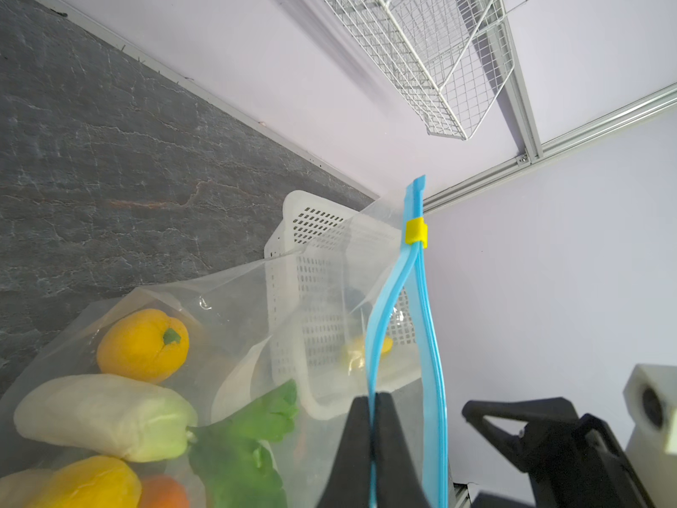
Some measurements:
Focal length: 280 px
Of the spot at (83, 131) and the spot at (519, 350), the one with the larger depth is the spot at (519, 350).
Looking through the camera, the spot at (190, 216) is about three hundred eighty-four millimetres away.
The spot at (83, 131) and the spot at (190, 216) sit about one hundred twenty-four millimetres from each other.
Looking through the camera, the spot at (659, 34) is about four hundred thirty-two millimetres away.
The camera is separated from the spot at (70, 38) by three hundred forty-three millimetres.
